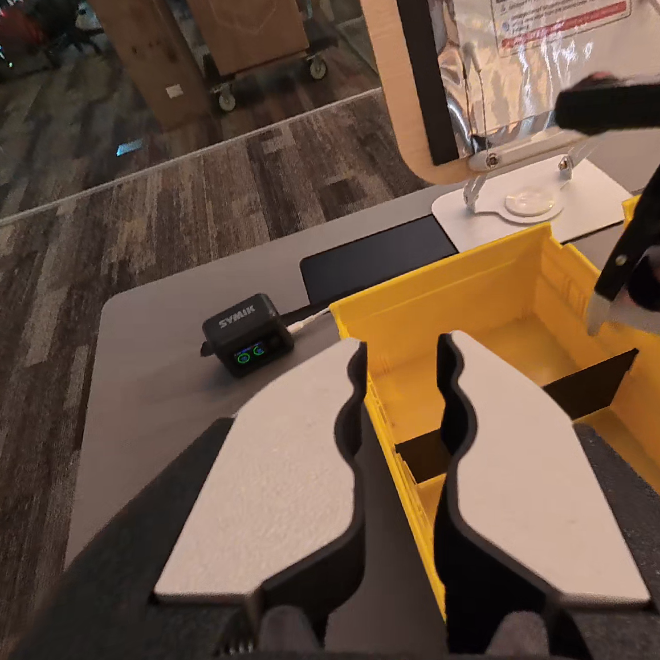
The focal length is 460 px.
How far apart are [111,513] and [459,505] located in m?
0.47

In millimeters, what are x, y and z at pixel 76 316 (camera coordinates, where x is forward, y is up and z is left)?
(2088, 37, 975)

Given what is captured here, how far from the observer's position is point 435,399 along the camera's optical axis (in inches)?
16.69

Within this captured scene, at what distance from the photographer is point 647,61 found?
402 mm

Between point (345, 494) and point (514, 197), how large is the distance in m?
0.59

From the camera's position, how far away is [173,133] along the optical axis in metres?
3.16

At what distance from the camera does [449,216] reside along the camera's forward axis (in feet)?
1.98

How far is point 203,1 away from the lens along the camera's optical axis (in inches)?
105.37

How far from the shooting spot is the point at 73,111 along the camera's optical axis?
3981 mm

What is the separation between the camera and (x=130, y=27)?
9.358ft

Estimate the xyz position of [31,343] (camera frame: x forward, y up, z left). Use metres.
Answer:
(2.050, -0.075, 1.123)

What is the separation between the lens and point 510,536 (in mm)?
64

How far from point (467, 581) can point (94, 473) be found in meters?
0.51

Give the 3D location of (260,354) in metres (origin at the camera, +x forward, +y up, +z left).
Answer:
(0.511, -0.029, 0.065)

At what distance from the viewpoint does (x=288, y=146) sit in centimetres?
259.5

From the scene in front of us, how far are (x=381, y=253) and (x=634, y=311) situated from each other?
0.35 metres
